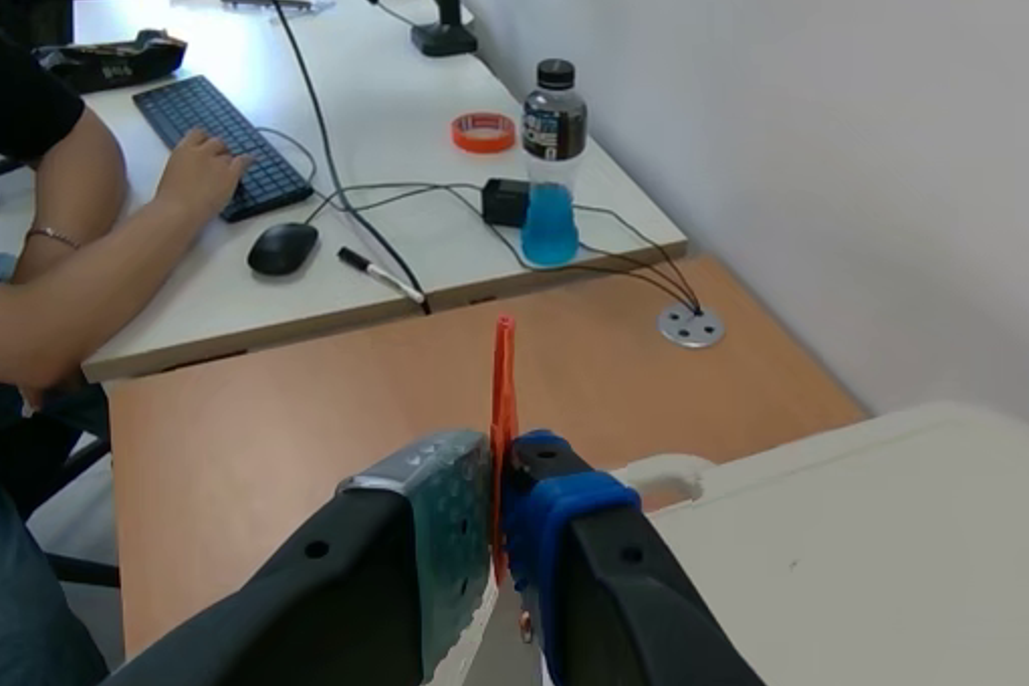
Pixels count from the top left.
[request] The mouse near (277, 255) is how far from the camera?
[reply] The mouse near (277, 255) appears at a camera distance of 89 cm.
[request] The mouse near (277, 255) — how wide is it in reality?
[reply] Measured across, the mouse near (277, 255) comes to 7 cm.
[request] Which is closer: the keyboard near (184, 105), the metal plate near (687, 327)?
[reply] Of the keyboard near (184, 105) and the metal plate near (687, 327), the lower depth value goes to the metal plate.
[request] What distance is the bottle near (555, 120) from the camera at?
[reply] Seen from the camera, the bottle near (555, 120) lies at a depth of 81 cm.
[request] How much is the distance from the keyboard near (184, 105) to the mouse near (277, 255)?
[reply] A straight line from the keyboard near (184, 105) to the mouse near (277, 255) would be 44 cm long.
